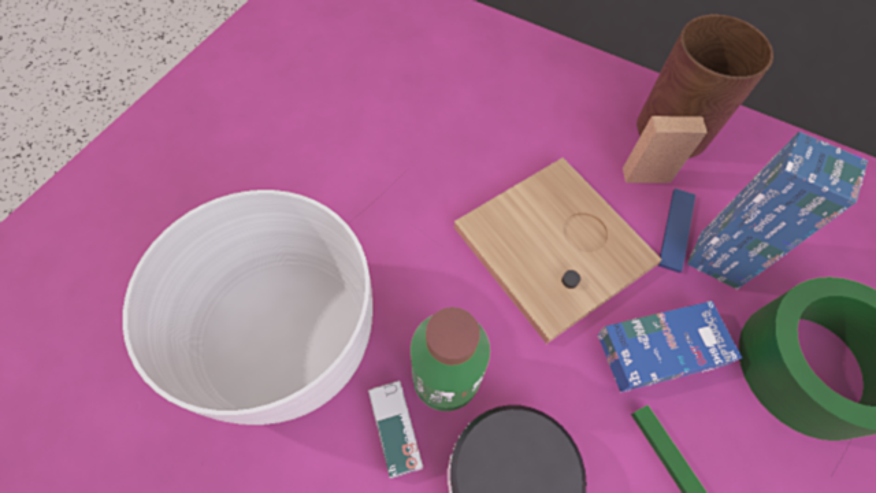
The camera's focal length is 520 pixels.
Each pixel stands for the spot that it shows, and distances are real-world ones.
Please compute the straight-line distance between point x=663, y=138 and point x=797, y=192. approximately 11 centimeters
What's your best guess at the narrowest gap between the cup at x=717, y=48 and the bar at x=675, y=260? approximately 4 centimeters
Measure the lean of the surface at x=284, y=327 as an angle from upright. approximately 90°
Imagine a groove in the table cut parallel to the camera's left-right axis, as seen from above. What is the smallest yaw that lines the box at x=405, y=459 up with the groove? approximately 73°
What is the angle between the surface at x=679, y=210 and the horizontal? approximately 1°
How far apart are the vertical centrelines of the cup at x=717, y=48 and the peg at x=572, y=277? approximately 20 centimeters
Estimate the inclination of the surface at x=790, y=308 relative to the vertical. approximately 90°
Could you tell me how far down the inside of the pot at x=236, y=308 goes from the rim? approximately 9 centimeters
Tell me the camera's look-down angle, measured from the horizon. approximately 62°
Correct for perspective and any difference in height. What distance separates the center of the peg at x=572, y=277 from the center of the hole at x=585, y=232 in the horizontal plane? approximately 5 centimeters
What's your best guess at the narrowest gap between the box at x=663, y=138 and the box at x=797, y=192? approximately 5 centimeters
